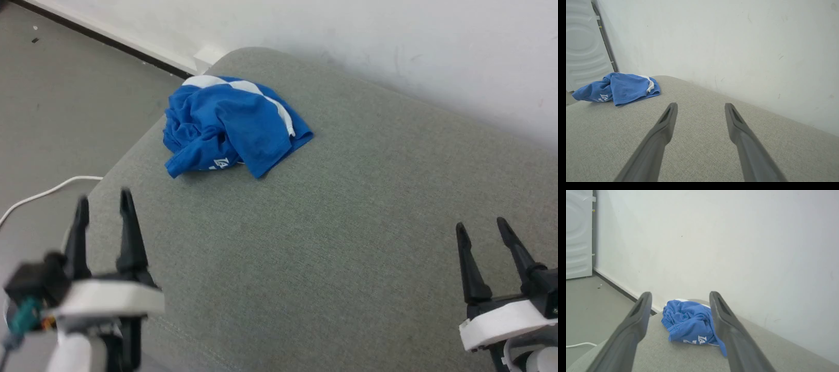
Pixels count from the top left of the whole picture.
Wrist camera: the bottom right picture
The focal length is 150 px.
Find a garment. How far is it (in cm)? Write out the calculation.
Pixel: (688, 322)
Edge pixels: (691, 343), (702, 304)
Apparent size = √((702 - 691)² + (343 - 304)²) = 41 px
Actual size ≈ 9.7 cm
Depth = focal length × actual size / apparent size = 150 × 9.7 / 41 = 35.5 cm
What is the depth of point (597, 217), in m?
1.254
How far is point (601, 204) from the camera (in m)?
1.188
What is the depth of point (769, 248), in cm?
56.8
